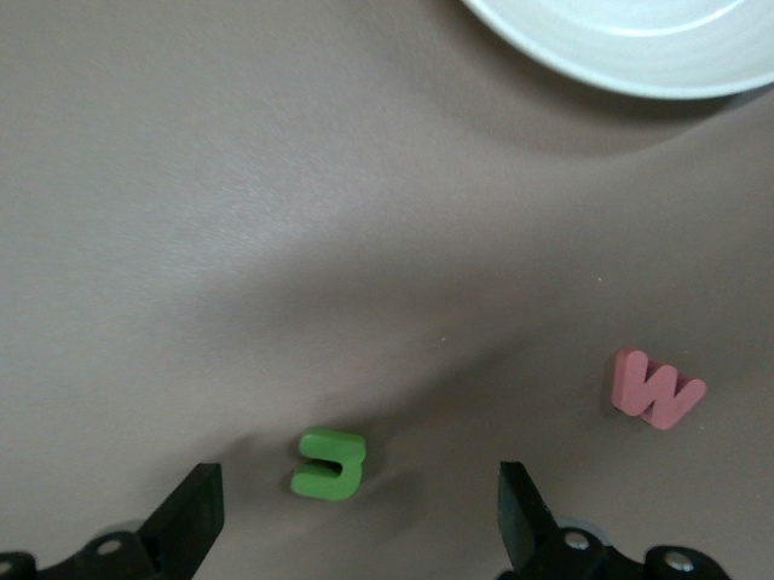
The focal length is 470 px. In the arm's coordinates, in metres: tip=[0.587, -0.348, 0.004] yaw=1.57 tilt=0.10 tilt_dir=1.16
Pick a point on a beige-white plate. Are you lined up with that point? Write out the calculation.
Beige-white plate: pixel (629, 54)
Going straight down, the gripper lands at: (360, 466)
Error right in the picture ≈ 0.097 m
Error up in the picture ≈ 0.144 m
Picture right, in the arm's axes = (cos(yaw), sin(yaw)) = (cos(1.57), sin(1.57)) = (0.001, 1.000)
Picture up, in the arm's axes = (-sin(yaw), cos(yaw)) = (-1.000, 0.001)
Move = error right × picture right + error up × picture up = 0.097 × (0.001, 1.000) + 0.144 × (-1.000, 0.001) = (-0.144, 0.097) m
New position = tip + move = (0.587, -0.348) + (-0.144, 0.097) = (0.443, -0.251) m
Distance to move = √((-0.144)² + 0.097²) = 0.174 m
Lined up (within 0.02 m)? 0.174 ≥ 0.02, so no
